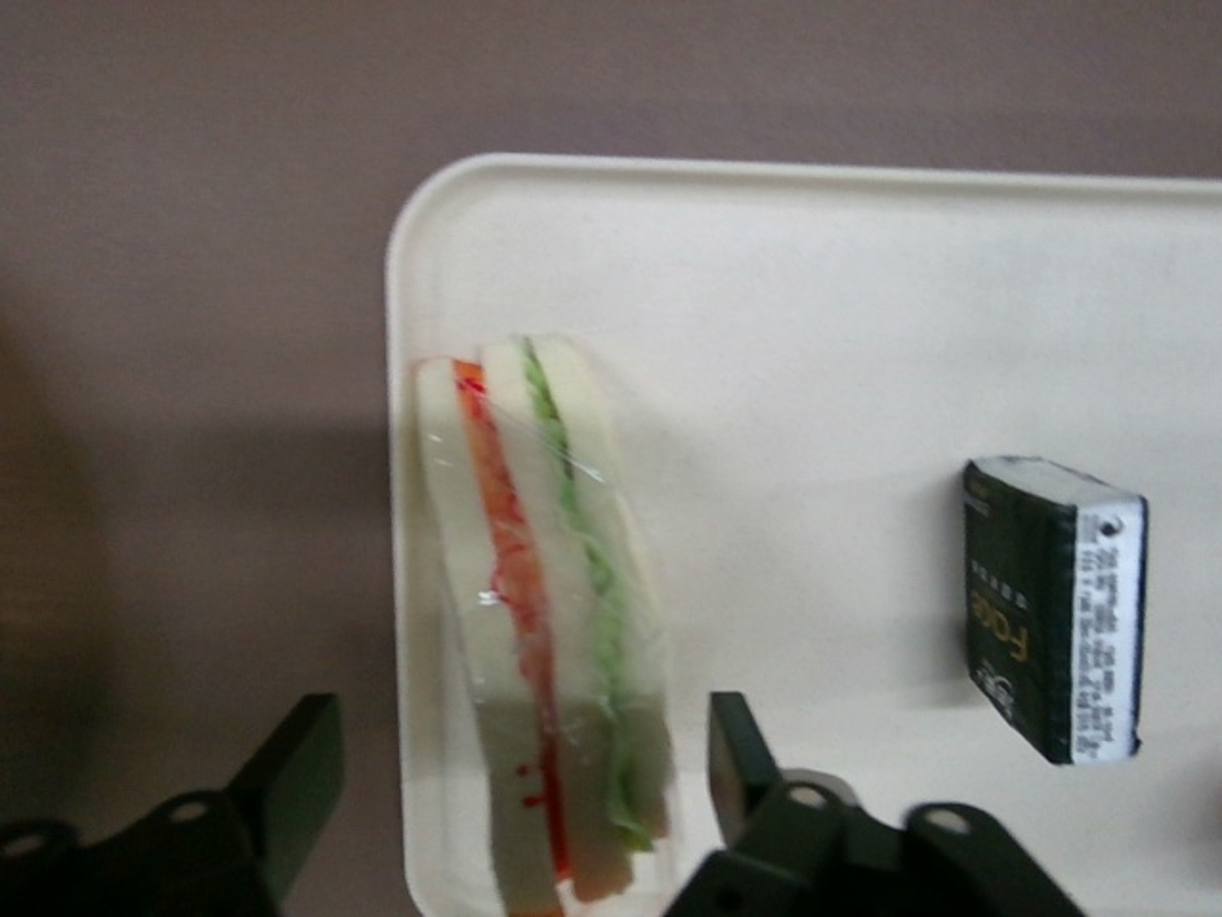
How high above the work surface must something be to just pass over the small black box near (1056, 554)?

0.051 m

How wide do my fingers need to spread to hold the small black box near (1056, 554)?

0.050 m

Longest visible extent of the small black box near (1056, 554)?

0.085 m

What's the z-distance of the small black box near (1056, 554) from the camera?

0.194 m

